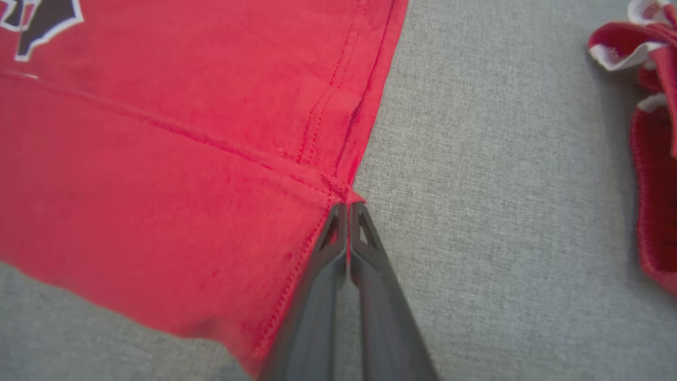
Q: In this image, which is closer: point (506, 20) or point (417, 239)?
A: point (417, 239)
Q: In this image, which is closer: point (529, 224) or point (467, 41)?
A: point (529, 224)
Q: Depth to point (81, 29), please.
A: 11.8 centimetres
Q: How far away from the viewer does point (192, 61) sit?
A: 11.9 centimetres
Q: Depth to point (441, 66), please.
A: 13.4 centimetres
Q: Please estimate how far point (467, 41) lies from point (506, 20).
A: 3.5 centimetres
